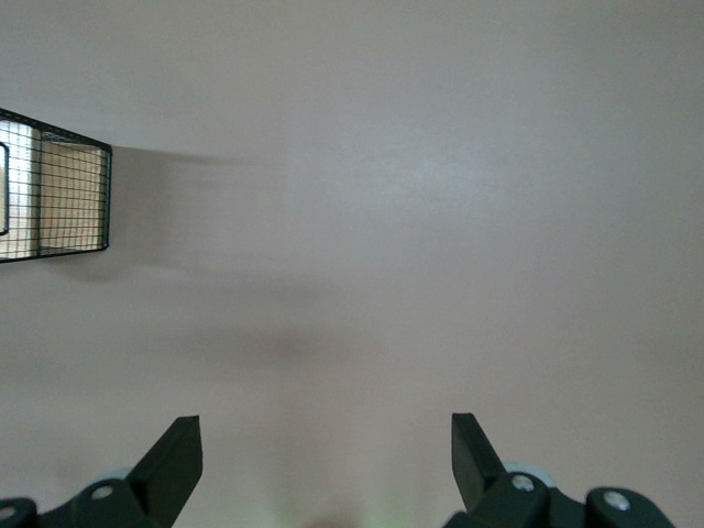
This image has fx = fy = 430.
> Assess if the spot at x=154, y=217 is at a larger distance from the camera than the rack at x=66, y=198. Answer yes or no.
yes
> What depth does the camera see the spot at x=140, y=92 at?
about 62.5 cm
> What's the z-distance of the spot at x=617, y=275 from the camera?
about 65.8 cm
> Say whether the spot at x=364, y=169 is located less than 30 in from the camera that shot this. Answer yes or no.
yes
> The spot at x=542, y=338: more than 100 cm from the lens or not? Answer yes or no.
no
